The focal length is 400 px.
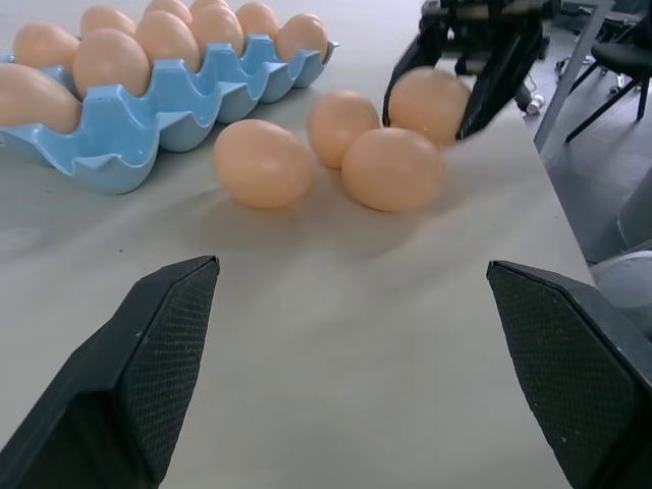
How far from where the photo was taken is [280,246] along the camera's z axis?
0.586ft

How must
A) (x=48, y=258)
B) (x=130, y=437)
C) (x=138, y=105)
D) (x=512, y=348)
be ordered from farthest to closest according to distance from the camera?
(x=138, y=105), (x=48, y=258), (x=512, y=348), (x=130, y=437)

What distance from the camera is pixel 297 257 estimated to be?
0.174m

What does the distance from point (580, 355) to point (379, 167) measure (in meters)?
0.129

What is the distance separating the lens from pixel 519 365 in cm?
8.8

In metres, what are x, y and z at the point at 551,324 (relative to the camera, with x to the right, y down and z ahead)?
(0.043, 0.015, 0.076)

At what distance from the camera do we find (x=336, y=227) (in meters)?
0.191

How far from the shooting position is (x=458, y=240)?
186mm

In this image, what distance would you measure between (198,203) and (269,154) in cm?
4.7

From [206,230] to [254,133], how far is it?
0.049 m

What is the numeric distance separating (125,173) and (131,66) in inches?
3.15

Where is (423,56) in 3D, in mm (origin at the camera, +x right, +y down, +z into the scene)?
(62, -122, 256)

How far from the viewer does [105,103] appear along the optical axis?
20.1cm

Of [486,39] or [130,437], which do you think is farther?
[486,39]

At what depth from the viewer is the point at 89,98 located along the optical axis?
0.200 metres

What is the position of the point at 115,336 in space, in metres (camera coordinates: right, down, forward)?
(-0.033, 0.014, 0.063)

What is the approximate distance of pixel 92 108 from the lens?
0.654 feet

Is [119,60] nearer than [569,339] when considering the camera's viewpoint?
No

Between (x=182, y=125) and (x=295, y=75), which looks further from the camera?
(x=295, y=75)

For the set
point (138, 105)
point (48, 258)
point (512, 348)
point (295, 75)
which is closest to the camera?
point (512, 348)

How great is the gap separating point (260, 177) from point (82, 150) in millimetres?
94

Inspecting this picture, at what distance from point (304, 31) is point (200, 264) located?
256mm

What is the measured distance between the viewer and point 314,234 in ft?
0.612
